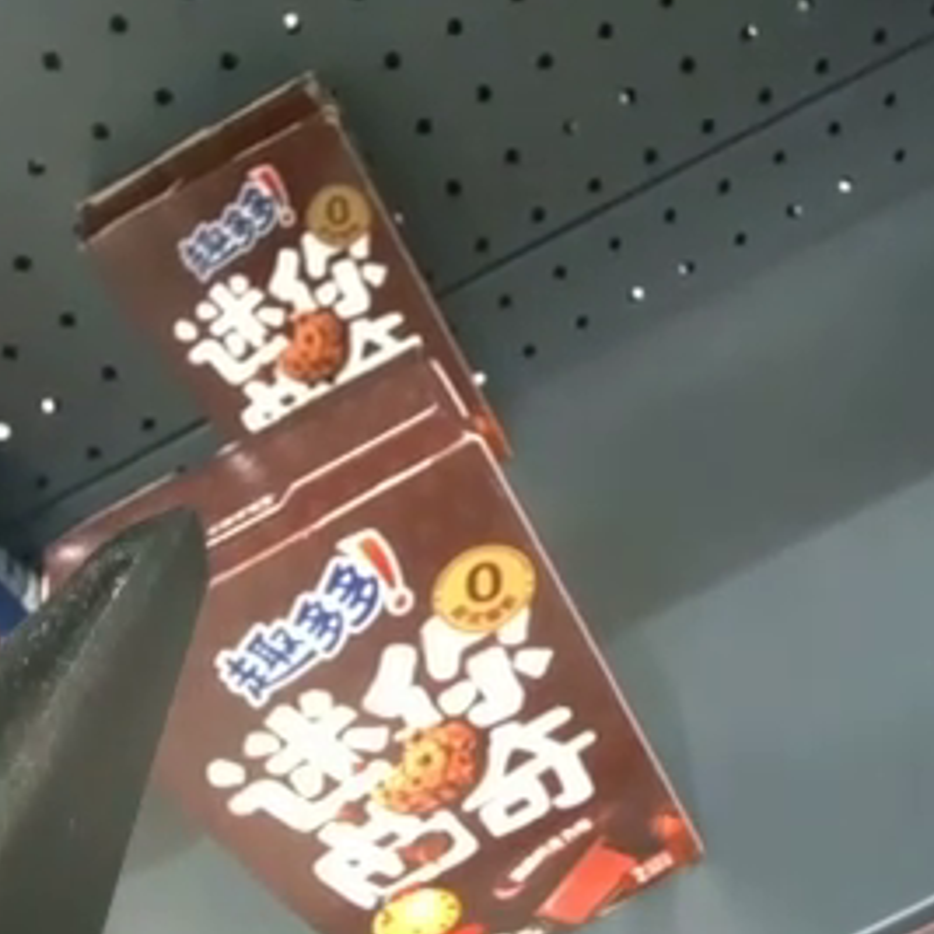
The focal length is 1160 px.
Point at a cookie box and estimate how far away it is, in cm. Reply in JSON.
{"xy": [407, 760], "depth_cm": 25.4}
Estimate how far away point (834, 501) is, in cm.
38.8
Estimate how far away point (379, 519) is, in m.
0.21
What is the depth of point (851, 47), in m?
0.45
